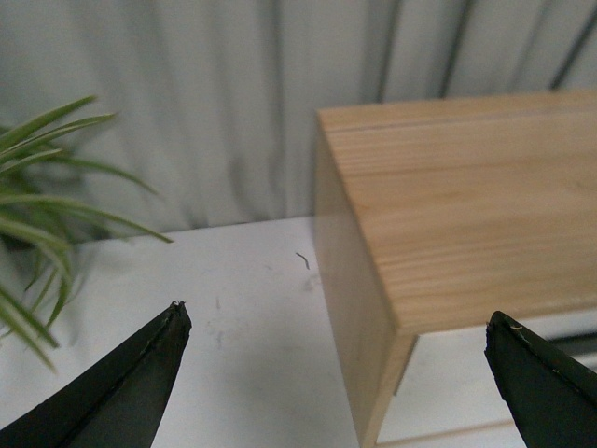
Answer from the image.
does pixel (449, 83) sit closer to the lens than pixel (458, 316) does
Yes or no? No
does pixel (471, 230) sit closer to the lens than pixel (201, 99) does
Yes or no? Yes
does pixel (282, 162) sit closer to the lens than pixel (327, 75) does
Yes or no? No
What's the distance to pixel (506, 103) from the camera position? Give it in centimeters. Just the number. 41.5
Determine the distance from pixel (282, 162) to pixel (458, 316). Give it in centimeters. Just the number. 33.3
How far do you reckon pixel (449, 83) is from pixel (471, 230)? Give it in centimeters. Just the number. 25.3
